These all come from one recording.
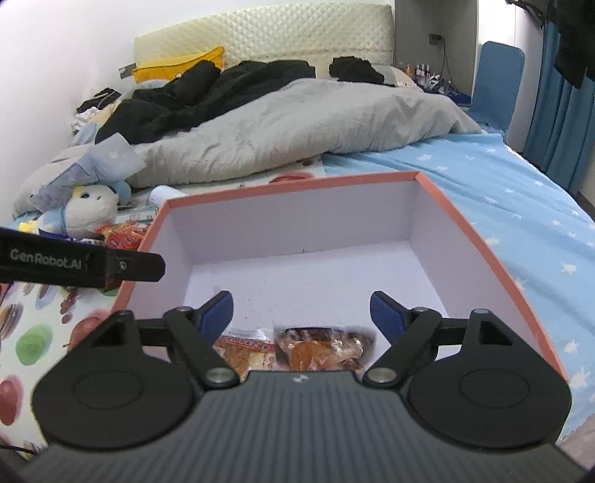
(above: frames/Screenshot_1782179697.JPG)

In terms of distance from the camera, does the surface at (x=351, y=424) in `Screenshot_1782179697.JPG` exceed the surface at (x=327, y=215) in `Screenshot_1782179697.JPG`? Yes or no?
No
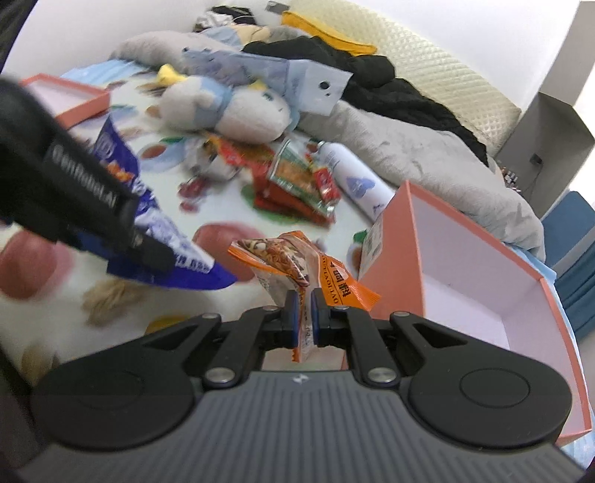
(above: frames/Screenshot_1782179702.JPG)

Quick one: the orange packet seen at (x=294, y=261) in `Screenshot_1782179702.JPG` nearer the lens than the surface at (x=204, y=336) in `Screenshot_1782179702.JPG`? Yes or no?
No
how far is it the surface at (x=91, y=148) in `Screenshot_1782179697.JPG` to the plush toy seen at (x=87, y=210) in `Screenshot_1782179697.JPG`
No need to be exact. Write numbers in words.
Twelve centimetres
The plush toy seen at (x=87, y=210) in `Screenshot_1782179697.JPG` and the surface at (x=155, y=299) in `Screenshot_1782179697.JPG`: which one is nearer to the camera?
The surface at (x=155, y=299) in `Screenshot_1782179697.JPG`
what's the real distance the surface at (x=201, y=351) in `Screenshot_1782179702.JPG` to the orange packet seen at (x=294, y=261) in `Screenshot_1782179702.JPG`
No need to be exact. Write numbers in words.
Nine centimetres
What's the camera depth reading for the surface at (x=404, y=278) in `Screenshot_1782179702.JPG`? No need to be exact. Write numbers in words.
Twenty-one centimetres
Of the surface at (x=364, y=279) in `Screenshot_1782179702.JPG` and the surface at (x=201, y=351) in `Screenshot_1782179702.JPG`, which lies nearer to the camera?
The surface at (x=201, y=351) in `Screenshot_1782179702.JPG`
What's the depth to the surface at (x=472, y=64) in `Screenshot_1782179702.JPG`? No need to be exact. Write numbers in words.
One hundred forty centimetres
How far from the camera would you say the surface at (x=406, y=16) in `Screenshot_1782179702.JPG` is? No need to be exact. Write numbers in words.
One hundred thirty-six centimetres
